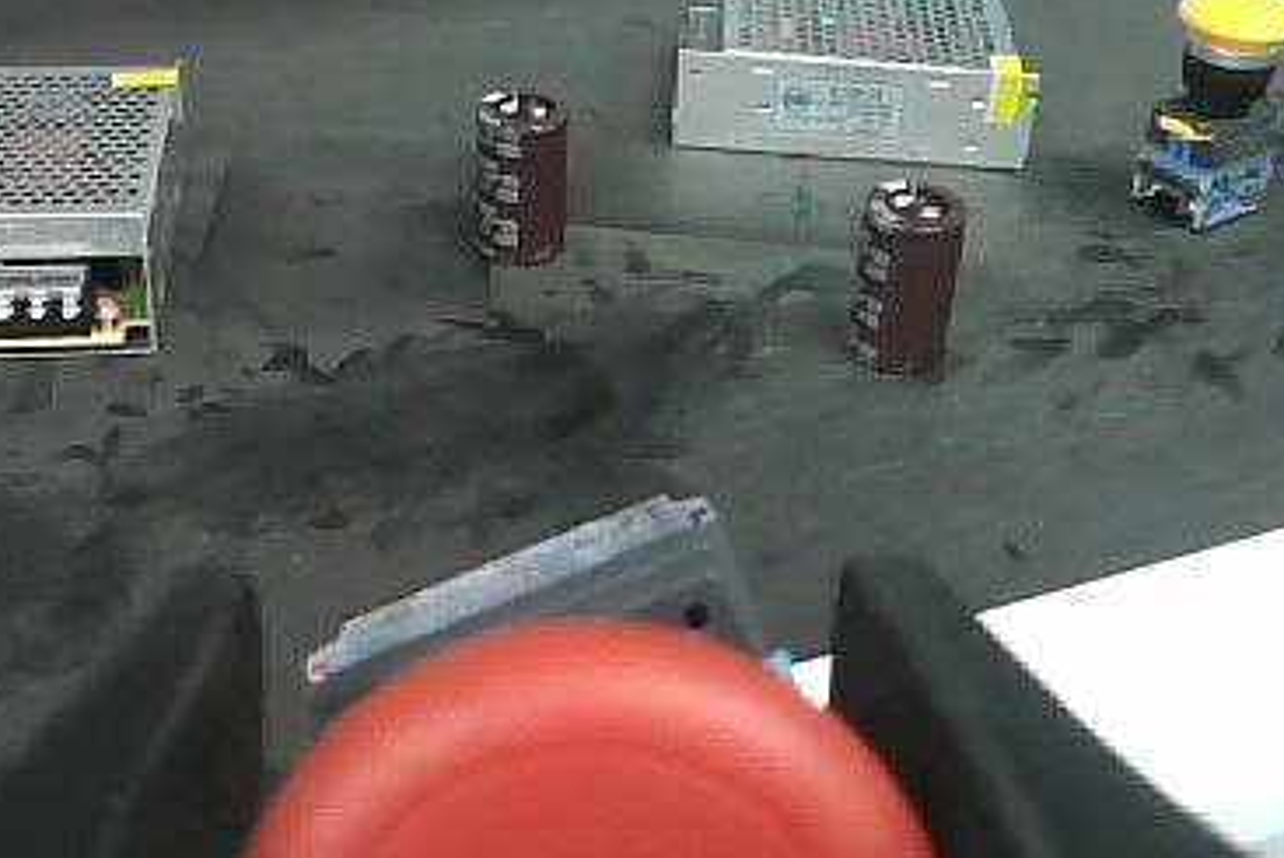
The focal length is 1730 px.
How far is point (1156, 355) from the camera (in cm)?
52.9
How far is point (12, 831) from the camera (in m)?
0.08
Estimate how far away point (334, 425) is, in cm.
48.6
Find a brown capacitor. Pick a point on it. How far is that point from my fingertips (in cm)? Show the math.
Where the fingertips would meet: pixel (559, 681), depth ~ 12.0 cm
Brown capacitor: pixel (918, 222), depth ~ 49.5 cm
Forward = object depth - fingertip depth = 49.5 - 12.0 = 37.5 cm
Right of the fingertips ~ 10.3 cm
Down from the fingertips ~ -3.8 cm
Total distance = sqrt(forward**2 + right**2 + down**2) = sqrt(37.5**2 + 10.3**2 + (-3.8)**2) = 39.1 cm
